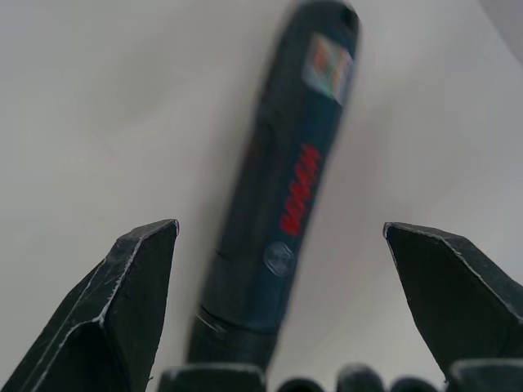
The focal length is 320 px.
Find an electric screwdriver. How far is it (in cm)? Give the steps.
Position in the image: (248, 286)
Edges: (239, 175), (315, 196)
Size in the image = sqrt((315 - 239)^2 + (196 - 175)^2) = 79 px
Actual size: about 3.1 cm
Distance = focal length * actual size / size in the image = 320 * 3.1 / 79 = 12.6 cm
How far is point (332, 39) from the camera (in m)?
0.122
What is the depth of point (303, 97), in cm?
12.3
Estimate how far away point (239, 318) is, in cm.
12.1
